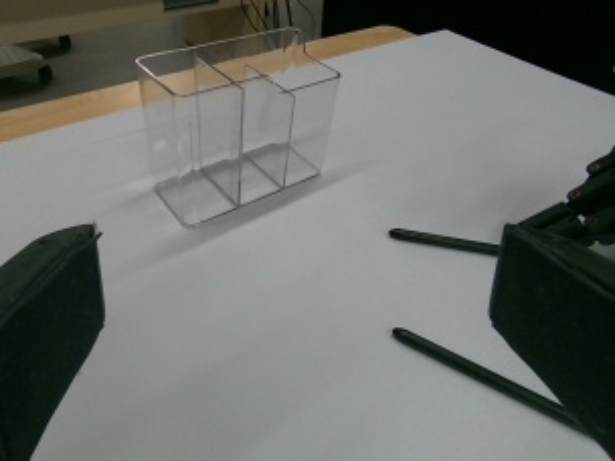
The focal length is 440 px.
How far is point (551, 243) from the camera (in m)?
0.08
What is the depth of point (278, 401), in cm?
21.8
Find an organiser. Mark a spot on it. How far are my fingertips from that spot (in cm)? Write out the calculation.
Where the fingertips would meet: at (289, 246), depth ≈ 11.4 cm
Organiser: at (243, 128), depth ≈ 27.8 cm
Forward = object depth - fingertip depth = 27.8 - 11.4 = 16.4 cm
Right of the fingertips ≈ -1.5 cm
Down from the fingertips ≈ -6.4 cm
Straight-line distance = √(forward² + right² + down²) = √(16.4² + (-1.5)² + (-6.4)²) = 17.7 cm
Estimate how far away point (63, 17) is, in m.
1.32
